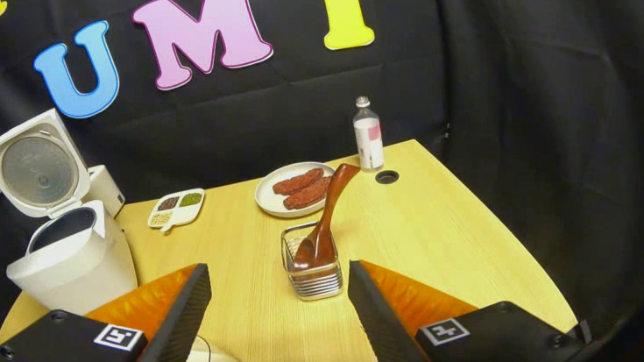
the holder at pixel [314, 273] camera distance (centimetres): 35.3
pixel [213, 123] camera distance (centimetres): 75.6
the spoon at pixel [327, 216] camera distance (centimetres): 39.3
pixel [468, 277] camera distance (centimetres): 35.0
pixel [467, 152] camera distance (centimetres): 89.0
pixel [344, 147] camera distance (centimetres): 90.0
